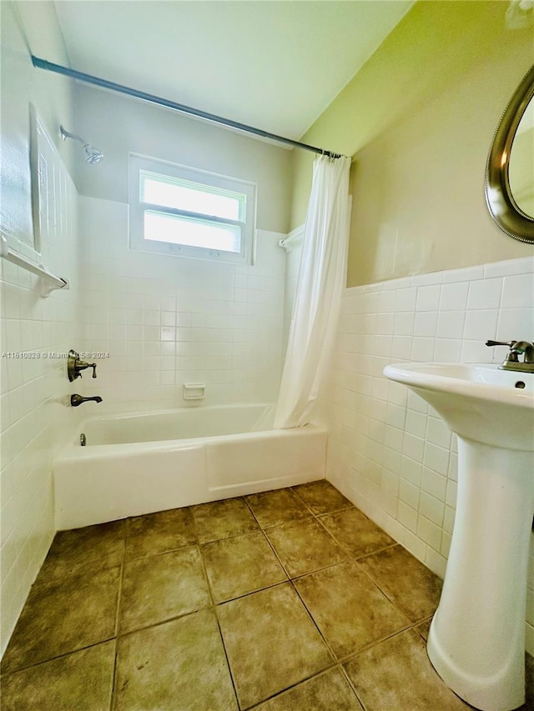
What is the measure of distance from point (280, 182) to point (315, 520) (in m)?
2.52

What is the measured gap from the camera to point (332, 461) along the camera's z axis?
1766 millimetres

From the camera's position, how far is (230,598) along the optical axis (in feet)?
3.25

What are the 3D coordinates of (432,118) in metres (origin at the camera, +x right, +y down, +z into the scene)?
(0.72, -1.03, 1.18)

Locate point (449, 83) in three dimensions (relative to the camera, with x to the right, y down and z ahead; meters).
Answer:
(0.74, -1.11, 1.12)

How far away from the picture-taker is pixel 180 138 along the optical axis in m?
2.02

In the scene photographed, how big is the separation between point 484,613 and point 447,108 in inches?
69.1

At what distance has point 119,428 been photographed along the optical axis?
6.32 feet

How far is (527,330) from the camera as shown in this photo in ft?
2.87

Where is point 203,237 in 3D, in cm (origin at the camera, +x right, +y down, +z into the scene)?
(-51, -95, 219)

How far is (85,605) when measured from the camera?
0.95m

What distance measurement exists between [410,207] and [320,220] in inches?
20.5

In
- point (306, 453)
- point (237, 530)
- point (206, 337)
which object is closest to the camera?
point (237, 530)

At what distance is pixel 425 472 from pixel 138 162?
259 centimetres

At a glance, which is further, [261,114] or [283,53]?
[261,114]

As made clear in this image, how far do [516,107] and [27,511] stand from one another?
2.20 metres

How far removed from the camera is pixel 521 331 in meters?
0.89

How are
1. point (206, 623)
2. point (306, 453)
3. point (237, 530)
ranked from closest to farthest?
point (206, 623) < point (237, 530) < point (306, 453)

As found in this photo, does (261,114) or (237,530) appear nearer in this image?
(237,530)

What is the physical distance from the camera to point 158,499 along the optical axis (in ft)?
4.72

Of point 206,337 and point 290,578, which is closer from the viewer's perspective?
point 290,578

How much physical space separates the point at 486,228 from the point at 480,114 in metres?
0.44

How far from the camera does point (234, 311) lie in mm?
2289
